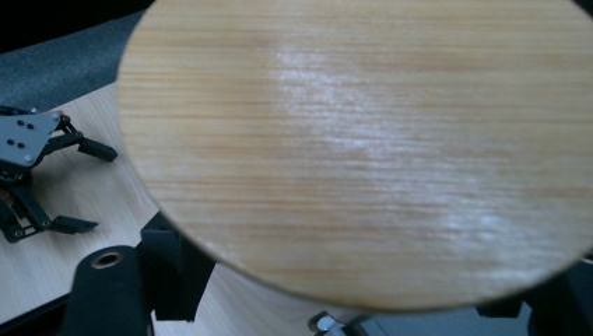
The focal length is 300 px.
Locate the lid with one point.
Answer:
(364, 140)

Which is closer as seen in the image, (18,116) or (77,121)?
(18,116)

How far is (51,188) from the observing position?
14.59 inches

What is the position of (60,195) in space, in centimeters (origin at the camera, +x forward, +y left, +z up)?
(36.8, 28.6, -3.2)

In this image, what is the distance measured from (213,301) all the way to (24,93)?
127.2 cm

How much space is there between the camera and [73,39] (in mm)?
1247

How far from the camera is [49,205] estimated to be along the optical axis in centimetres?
36.0

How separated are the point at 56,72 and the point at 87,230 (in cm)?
116.9

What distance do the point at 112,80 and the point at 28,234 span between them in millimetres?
1069

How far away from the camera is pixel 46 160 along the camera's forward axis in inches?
15.29

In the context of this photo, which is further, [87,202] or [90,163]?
[90,163]

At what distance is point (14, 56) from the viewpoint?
3.849ft

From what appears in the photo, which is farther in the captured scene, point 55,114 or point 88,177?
point 88,177

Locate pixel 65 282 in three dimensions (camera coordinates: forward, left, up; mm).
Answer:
(322, 246, -121)

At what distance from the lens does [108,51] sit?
48.83 inches

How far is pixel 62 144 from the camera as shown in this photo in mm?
342

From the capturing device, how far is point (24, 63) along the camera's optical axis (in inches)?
45.90

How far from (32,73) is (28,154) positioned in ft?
3.998
